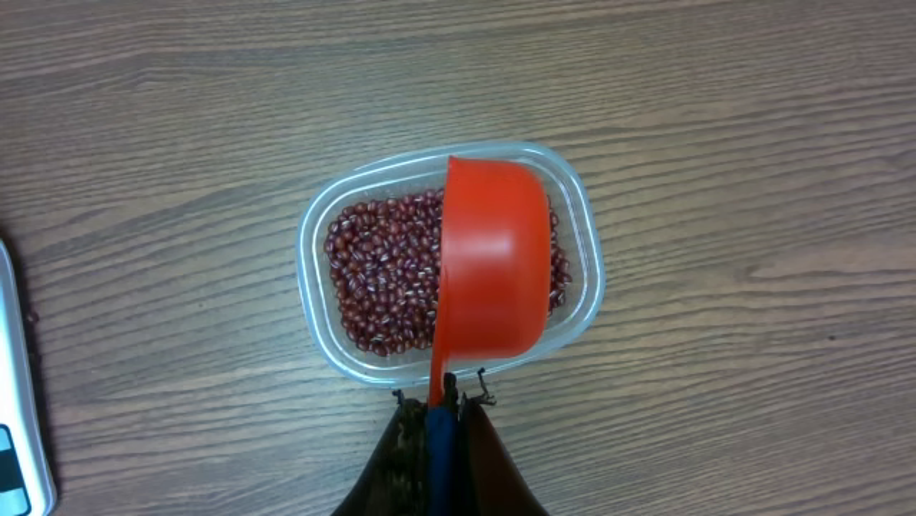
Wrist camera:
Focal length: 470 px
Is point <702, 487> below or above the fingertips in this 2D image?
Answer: below
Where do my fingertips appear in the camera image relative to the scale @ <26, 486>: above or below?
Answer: above
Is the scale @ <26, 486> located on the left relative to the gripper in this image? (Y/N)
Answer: Y
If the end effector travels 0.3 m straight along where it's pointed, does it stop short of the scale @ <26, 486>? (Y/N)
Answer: N
